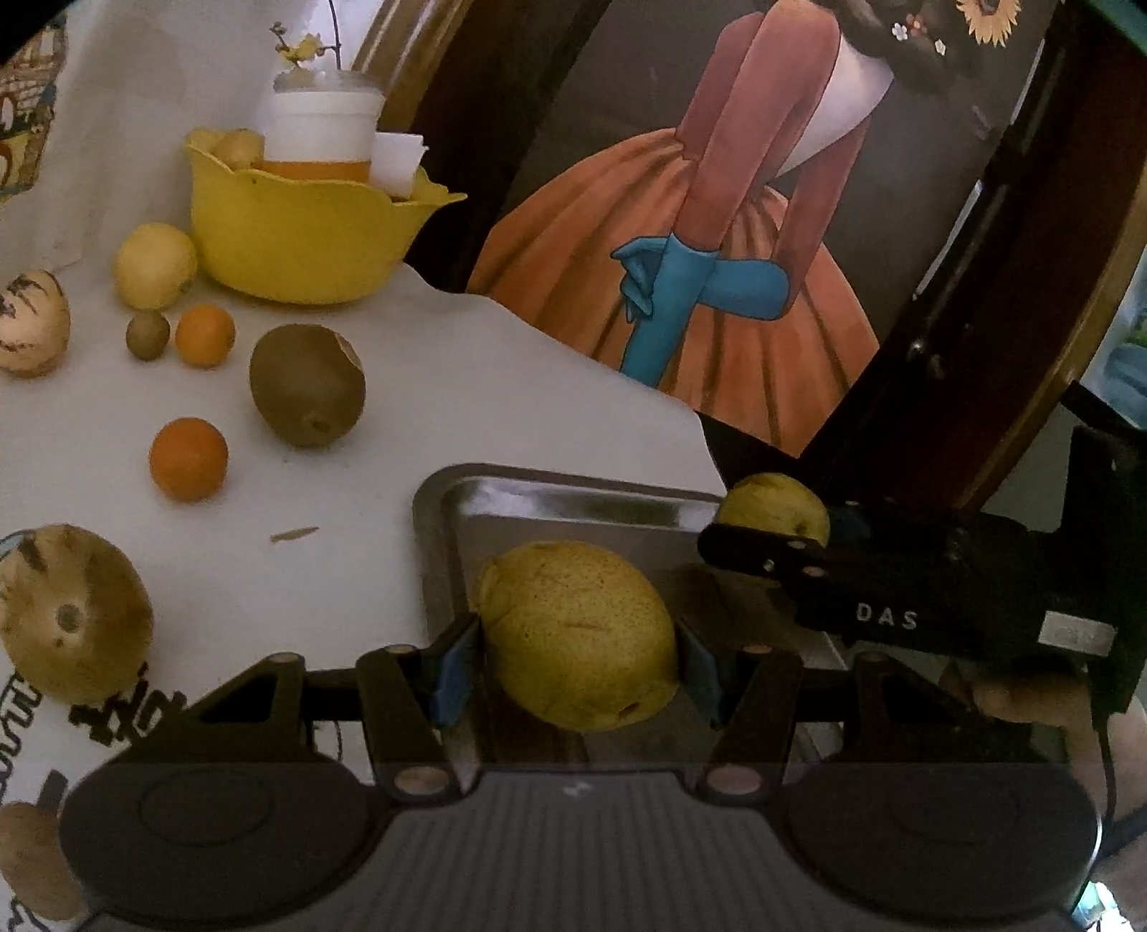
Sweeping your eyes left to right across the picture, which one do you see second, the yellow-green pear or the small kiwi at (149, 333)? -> the yellow-green pear
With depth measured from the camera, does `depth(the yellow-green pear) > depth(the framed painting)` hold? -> no
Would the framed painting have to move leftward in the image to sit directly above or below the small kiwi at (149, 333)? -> yes
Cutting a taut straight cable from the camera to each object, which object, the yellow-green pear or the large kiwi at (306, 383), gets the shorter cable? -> the yellow-green pear
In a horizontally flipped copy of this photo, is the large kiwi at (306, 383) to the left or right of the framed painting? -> right
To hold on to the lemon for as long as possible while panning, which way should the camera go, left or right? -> left
